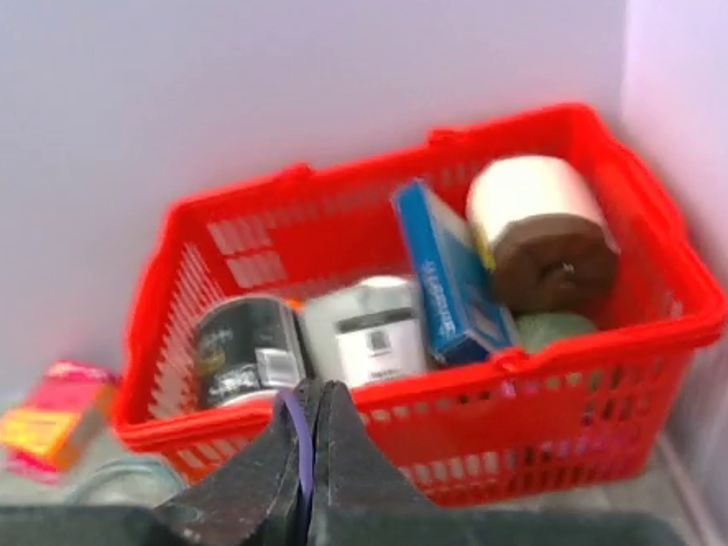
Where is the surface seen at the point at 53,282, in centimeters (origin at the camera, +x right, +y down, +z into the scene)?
(-37.0, 1.1, 75.6)

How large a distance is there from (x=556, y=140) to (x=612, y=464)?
0.315 metres

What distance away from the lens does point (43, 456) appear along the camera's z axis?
737mm

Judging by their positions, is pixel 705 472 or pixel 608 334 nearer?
pixel 608 334

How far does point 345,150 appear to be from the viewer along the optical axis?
677mm

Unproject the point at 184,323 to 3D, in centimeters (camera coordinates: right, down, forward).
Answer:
(-17.3, 4.8, 61.5)

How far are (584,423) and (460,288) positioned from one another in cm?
14.5

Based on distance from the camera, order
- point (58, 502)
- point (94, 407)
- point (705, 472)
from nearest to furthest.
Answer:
point (705, 472) < point (58, 502) < point (94, 407)

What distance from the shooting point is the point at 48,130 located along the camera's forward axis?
0.635 metres

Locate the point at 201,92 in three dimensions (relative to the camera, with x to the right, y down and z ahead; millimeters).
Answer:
(-156, -171, 625)

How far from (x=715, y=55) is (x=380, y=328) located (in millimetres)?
300

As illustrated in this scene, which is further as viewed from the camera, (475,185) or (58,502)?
(58,502)

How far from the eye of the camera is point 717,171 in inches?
18.99

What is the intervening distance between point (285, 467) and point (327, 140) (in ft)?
1.962

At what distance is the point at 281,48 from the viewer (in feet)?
1.979

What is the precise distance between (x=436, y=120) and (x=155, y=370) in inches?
14.36

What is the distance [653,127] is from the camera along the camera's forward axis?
1.919ft

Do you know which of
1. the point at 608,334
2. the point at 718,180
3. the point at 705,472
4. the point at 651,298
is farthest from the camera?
the point at 705,472

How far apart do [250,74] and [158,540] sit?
2.035ft

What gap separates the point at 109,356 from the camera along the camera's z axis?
33.17 inches

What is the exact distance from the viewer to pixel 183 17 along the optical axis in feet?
1.895

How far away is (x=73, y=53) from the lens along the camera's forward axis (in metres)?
0.590
